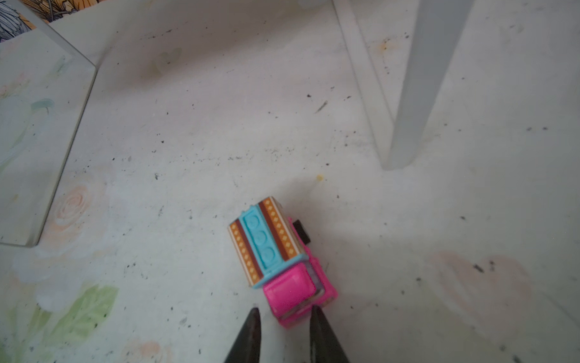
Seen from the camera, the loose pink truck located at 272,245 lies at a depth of 8.6 cm.
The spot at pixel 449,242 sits 10.1 cm from the camera.
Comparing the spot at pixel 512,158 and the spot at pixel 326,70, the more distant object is the spot at pixel 326,70.
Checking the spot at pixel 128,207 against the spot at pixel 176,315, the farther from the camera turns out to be the spot at pixel 128,207.
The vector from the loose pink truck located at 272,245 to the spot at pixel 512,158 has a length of 12.3 cm.
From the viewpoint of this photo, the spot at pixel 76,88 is 25.7 cm away.
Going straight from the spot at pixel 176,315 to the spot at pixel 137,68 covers 24.2 cm.
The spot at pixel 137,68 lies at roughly 23.6 cm from the camera.
